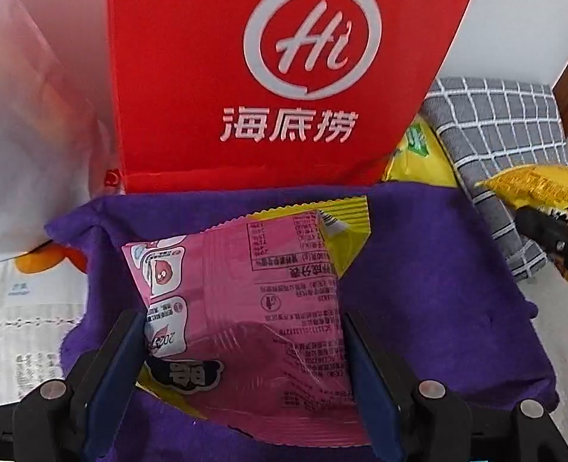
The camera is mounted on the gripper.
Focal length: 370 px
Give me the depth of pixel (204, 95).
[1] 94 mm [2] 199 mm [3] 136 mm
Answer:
2
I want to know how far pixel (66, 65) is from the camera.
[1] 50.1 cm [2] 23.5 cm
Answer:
2
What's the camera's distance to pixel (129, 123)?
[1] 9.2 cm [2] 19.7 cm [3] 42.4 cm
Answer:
2
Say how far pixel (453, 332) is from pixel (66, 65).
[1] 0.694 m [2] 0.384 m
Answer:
2
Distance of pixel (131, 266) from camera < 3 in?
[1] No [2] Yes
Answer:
1
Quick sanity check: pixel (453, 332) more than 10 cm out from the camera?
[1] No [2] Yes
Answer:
2
